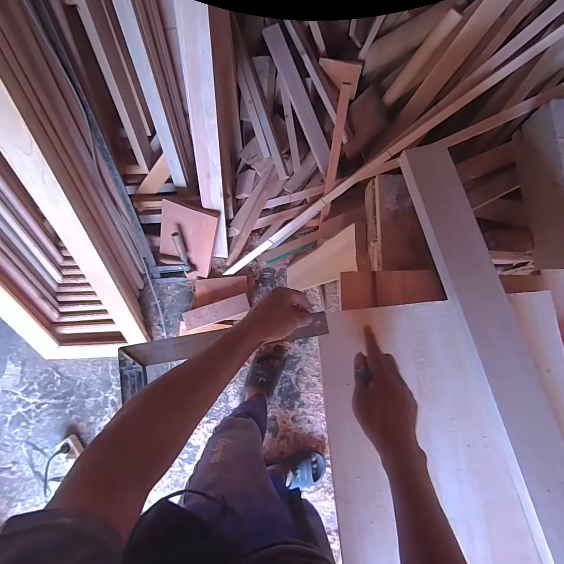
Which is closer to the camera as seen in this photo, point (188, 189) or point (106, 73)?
point (106, 73)

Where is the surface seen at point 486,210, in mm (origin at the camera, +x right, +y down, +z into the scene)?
(574, -201, 881)

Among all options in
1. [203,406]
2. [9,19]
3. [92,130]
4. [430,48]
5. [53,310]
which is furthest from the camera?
[53,310]

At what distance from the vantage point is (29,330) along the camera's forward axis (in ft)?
3.550

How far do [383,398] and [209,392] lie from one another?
0.719ft

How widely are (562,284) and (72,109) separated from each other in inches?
46.71

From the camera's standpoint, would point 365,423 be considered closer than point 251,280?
Yes

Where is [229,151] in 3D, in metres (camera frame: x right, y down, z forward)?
(-0.204, -0.512, 1.227)

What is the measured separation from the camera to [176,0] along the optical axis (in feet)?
2.254

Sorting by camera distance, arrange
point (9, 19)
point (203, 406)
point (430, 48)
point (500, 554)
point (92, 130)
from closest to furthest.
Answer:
1. point (203, 406)
2. point (500, 554)
3. point (9, 19)
4. point (92, 130)
5. point (430, 48)

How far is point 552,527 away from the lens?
446 mm

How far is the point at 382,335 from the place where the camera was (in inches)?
20.66

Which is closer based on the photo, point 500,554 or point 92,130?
point 500,554

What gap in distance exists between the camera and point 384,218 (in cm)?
63.3

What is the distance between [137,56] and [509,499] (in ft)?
4.002

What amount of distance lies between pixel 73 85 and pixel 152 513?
3.054 ft

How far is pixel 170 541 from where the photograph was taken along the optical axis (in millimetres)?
363

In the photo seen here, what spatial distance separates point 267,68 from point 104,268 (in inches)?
34.91

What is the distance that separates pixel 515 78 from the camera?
2.822 ft

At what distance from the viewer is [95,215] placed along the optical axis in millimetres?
938

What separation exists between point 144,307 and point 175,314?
0.124m

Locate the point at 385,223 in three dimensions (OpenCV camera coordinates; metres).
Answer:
(0.208, -0.119, 0.632)

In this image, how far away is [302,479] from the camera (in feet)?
3.650
